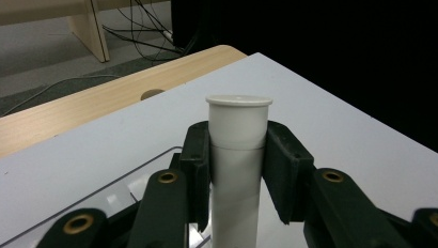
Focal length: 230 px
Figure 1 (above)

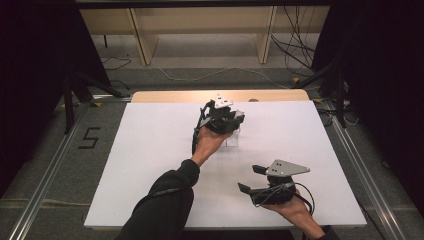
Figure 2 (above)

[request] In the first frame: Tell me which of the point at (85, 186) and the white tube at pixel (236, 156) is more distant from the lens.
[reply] point at (85, 186)
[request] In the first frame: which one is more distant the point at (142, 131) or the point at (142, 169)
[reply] point at (142, 131)
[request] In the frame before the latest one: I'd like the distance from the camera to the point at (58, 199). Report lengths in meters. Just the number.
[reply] 0.229
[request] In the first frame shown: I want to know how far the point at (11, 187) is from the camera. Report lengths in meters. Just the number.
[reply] 0.231
